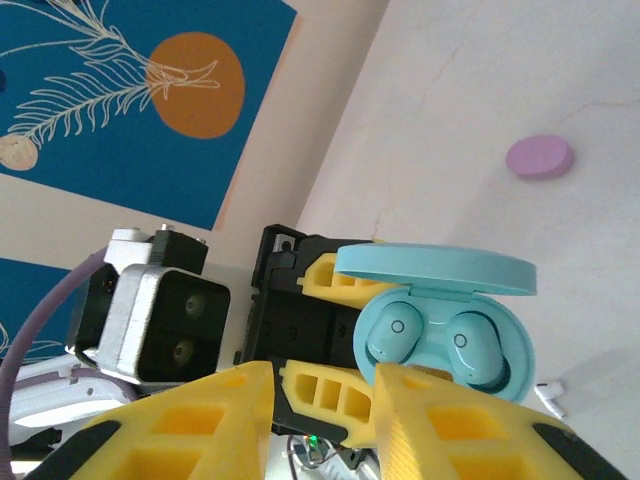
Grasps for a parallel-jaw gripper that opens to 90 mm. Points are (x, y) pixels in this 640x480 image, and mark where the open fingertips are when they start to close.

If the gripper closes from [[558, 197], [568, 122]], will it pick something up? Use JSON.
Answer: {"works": true}

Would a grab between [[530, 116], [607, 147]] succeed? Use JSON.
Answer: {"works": false, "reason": "slips"}

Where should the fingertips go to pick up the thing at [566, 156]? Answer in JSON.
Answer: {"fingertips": [[537, 189], [547, 133]]}

